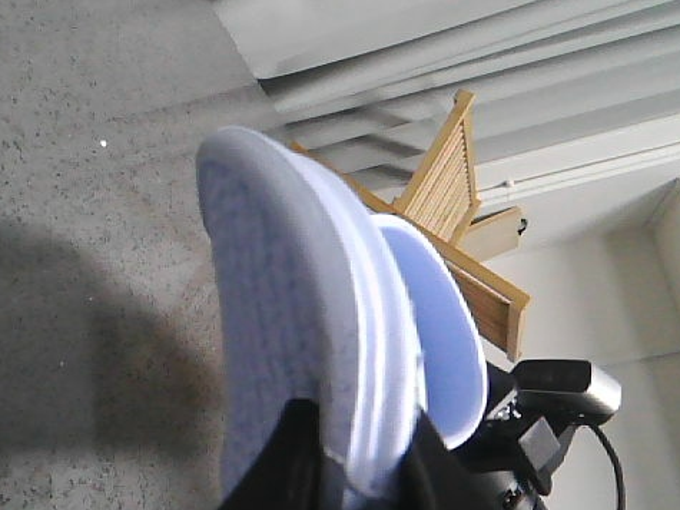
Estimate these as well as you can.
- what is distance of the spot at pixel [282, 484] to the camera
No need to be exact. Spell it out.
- Eighty-six millimetres.
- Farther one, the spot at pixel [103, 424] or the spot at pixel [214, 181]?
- The spot at pixel [103, 424].
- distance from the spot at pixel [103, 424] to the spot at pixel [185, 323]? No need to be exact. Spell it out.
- One hundred forty-three millimetres.
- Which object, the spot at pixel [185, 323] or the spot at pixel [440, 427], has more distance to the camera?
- The spot at pixel [185, 323].
